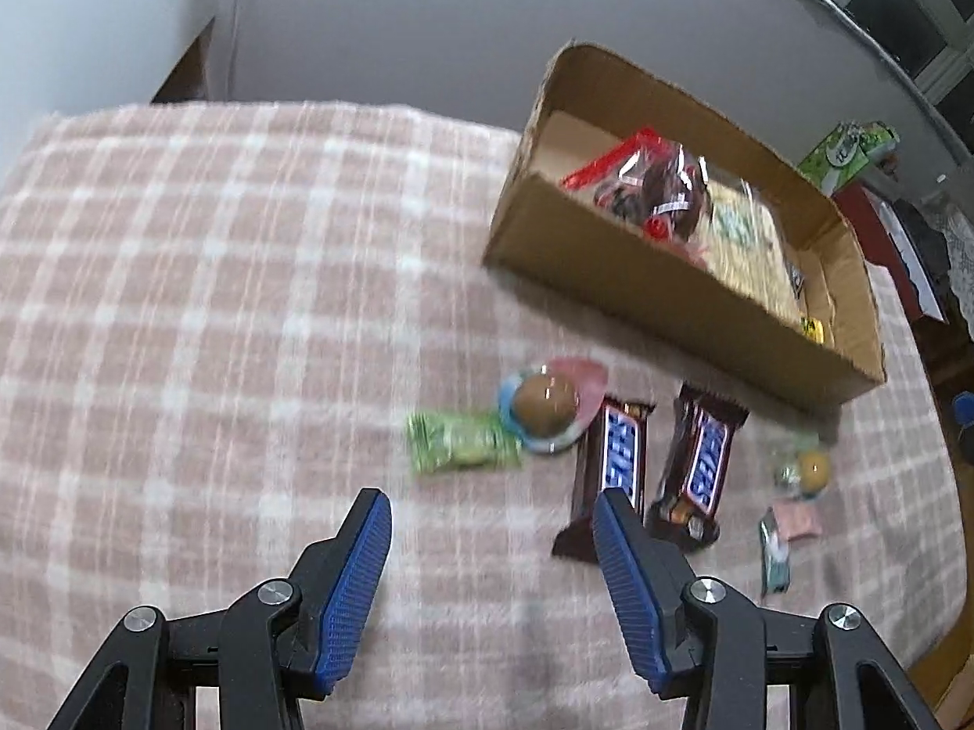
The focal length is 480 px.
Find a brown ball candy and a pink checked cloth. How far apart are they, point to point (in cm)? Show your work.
Brown ball candy: at (544, 403), depth ~ 19.8 cm
Pink checked cloth: at (206, 311), depth ~ 18.4 cm
Gap in the image plane ~ 15.3 cm
Depth gap = 19.8 - 18.4 = 1.4 cm
Distance = sqrt(gap in the image plane**2 + depth gap**2) = sqrt(15.3**2 + 1.4**2) = 15.4 cm
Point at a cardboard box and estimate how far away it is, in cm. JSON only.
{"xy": [549, 237], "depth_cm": 21.1}
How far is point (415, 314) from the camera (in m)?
0.22
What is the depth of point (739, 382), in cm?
26.7
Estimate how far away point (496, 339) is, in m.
0.23
